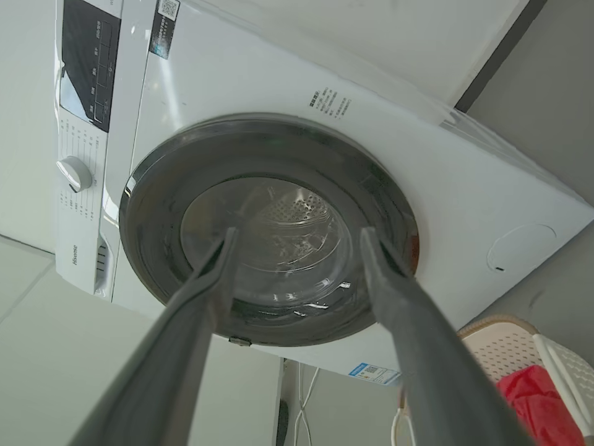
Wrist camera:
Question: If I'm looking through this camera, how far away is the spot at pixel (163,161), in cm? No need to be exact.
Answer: 40 centimetres

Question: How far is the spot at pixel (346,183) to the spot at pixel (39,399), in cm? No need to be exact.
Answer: 119 centimetres

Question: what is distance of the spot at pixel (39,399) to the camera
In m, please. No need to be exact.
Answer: 0.93 metres

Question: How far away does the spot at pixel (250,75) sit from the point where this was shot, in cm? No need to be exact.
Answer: 37 centimetres

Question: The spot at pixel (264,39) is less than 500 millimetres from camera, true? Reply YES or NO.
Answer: YES

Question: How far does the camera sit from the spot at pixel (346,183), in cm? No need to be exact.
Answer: 42 centimetres

